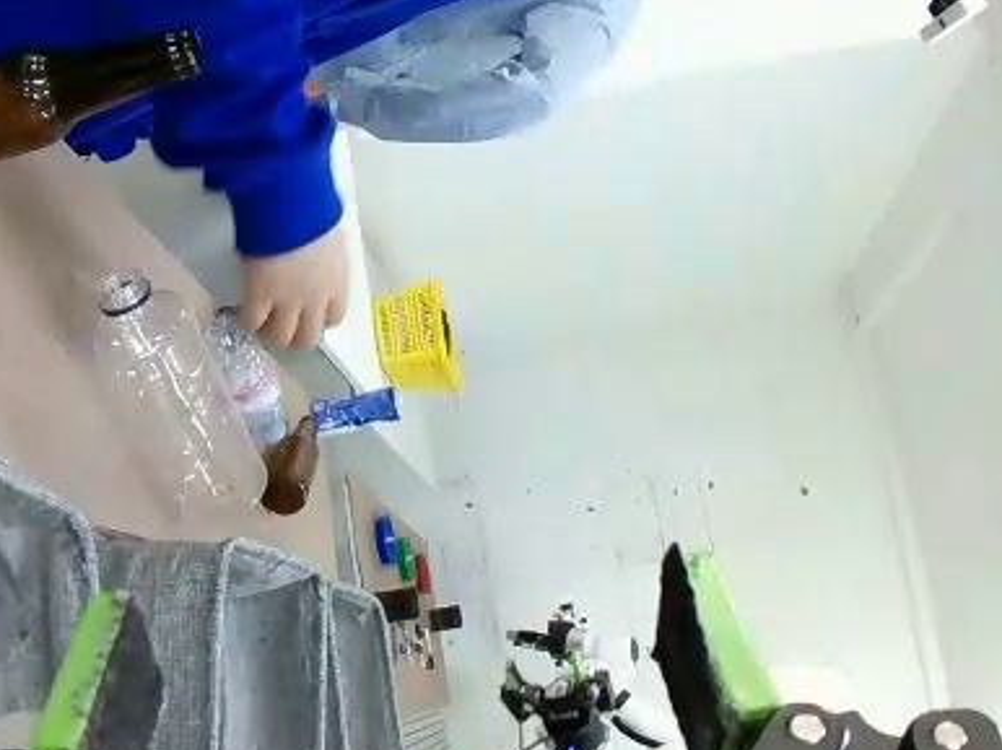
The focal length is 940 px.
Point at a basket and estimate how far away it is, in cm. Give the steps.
Location: (408, 323)
Endpoints: (405, 294), (426, 390)
Apparent size = √((426 - 405)² + (390 - 294)²) = 98 px
True size ≈ 26.4 cm
Depth = focal length · true size / apparent size = 940 · 26.4 / 98 = 253.2 cm
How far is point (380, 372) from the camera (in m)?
2.425
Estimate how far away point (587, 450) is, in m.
3.862
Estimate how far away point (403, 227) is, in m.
3.034
